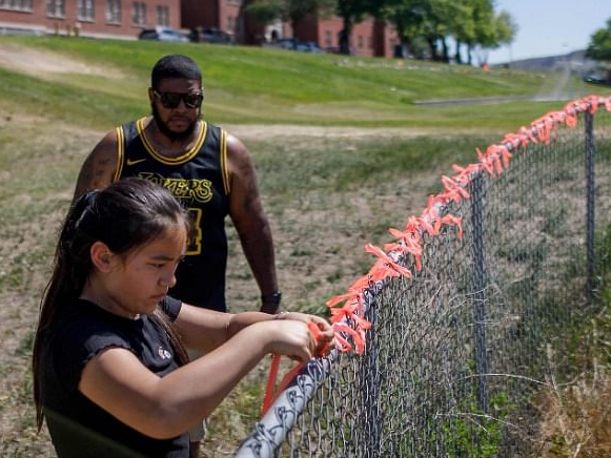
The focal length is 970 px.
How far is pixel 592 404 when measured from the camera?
5271mm

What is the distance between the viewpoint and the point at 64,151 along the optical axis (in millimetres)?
17414

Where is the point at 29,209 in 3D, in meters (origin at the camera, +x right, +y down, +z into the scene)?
(-3.41, -0.24, 12.08)

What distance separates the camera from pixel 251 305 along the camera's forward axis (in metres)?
8.42

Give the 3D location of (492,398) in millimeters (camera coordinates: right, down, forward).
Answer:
(873, 790, 4577)

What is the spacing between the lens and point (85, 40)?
156 ft

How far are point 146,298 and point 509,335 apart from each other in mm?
3315

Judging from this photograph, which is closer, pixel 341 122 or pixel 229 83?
pixel 341 122

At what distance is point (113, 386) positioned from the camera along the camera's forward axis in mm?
2149

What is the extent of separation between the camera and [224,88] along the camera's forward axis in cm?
3820

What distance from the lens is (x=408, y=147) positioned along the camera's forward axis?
16202mm

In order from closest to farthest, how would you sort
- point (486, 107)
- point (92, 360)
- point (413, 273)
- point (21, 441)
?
point (92, 360)
point (413, 273)
point (21, 441)
point (486, 107)

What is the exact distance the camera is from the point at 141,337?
8.08 ft

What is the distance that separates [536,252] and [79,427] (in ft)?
14.0

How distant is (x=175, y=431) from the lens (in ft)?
7.06

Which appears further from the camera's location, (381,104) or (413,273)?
(381,104)

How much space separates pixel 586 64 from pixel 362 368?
77.7m

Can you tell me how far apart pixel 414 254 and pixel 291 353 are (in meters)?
1.08

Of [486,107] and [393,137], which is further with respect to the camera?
[486,107]

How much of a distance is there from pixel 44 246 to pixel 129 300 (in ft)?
27.2

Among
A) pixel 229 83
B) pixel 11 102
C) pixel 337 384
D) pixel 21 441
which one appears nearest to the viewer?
pixel 337 384

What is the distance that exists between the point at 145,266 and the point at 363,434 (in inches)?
33.5

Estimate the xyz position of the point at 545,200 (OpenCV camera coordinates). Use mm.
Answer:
(1716, -208, 6948)
